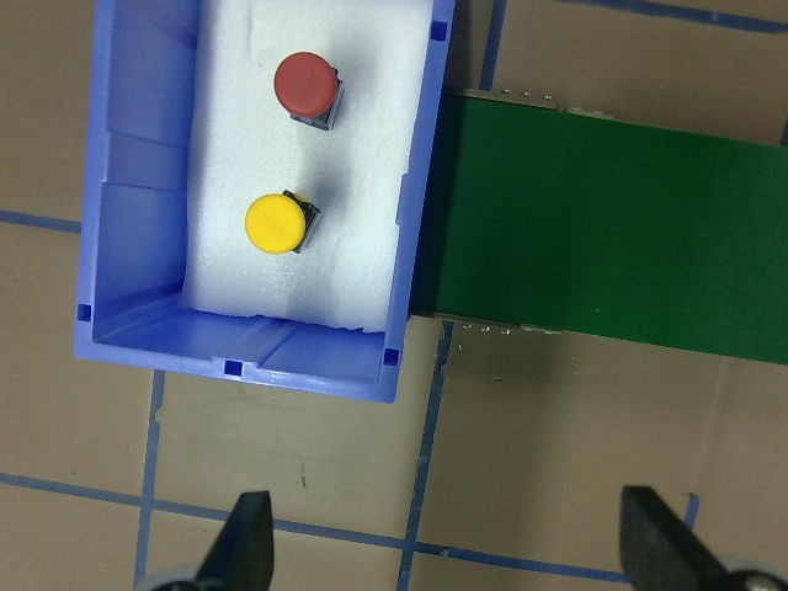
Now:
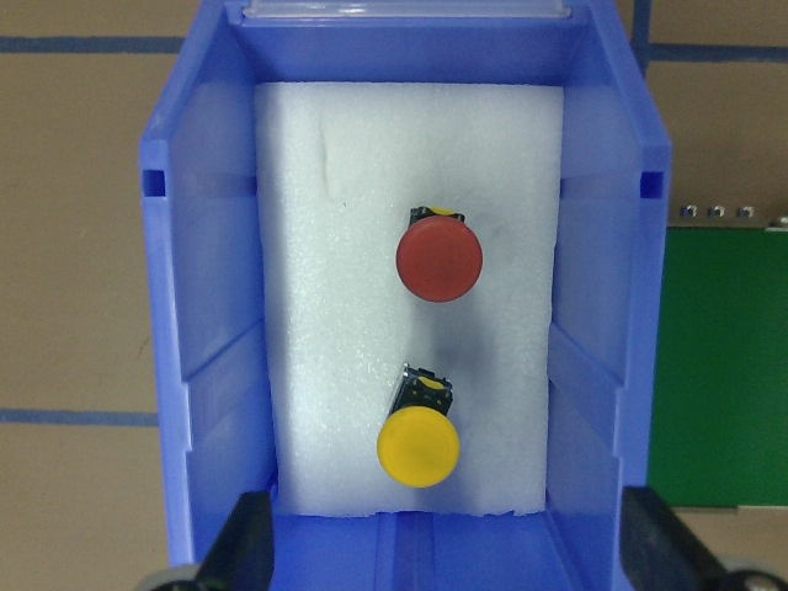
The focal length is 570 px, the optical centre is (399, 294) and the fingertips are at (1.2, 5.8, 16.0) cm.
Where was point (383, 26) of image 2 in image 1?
out of view
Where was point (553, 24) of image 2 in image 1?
out of view
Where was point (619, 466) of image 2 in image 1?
[397, 232]
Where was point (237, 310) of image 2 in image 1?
[165, 125]
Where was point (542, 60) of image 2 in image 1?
out of view
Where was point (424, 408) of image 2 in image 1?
[284, 195]
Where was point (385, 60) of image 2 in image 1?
out of view
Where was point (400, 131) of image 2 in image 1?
[309, 12]
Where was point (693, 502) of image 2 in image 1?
[489, 317]
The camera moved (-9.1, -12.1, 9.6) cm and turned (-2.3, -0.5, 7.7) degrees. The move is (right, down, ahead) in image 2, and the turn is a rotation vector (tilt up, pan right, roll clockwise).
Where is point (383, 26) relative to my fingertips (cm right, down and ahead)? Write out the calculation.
Same point in image 1: out of view, so can't triangulate
Depth ≈ 27.0 cm
Right of the camera = (x - centre x) * depth / focal length = (383 - 399) * 27.0 / 570 = -0.8 cm
Down from the camera = (y - centre y) * depth / focal length = (26 - 294) * 27.0 / 570 = -12.7 cm
From the fingertips = (right, down, depth) - fingertips = (-0.8, -12.7, 27.0) - (1.2, 5.8, 16.0) = (-2.0, -18.5, 11.0) cm
If I closed now, would that point be between the fingertips? no
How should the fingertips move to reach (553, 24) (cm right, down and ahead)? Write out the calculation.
Same point in image 1: out of view, so can't triangulate
Depth ≈ 26.5 cm
Right of the camera = (x - centre x) * depth / focal length = (553 - 399) * 26.5 / 570 = 7.2 cm
Down from the camera = (y - centre y) * depth / focal length = (24 - 294) * 26.5 / 570 = -12.6 cm
From the fingertips = (right, down, depth) - fingertips = (7.2, -12.6, 26.5) - (1.2, 5.8, 16.0) = (6.0, -18.4, 10.5) cm
If I closed now, would that point be between the fingertips? no
